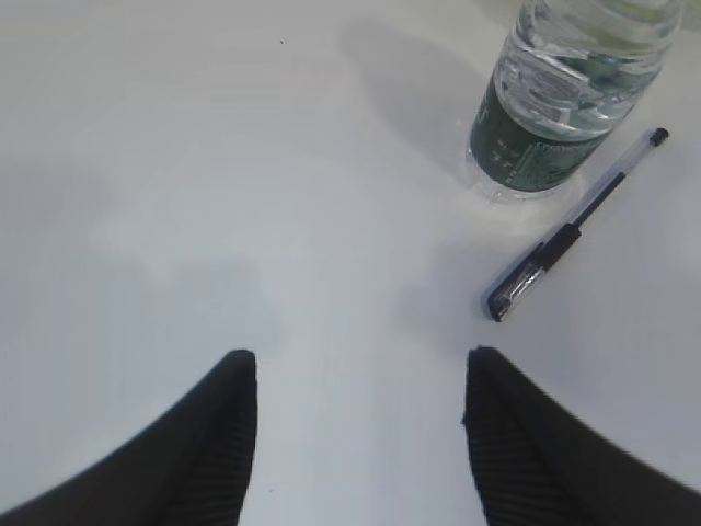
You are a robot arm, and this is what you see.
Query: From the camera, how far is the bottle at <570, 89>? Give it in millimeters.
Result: 203
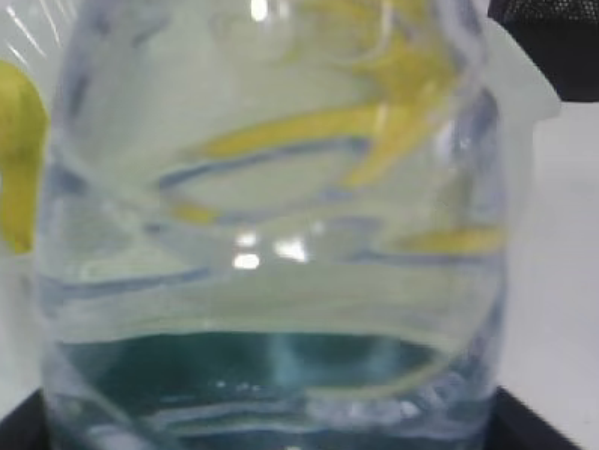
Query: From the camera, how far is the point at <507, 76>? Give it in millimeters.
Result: 262
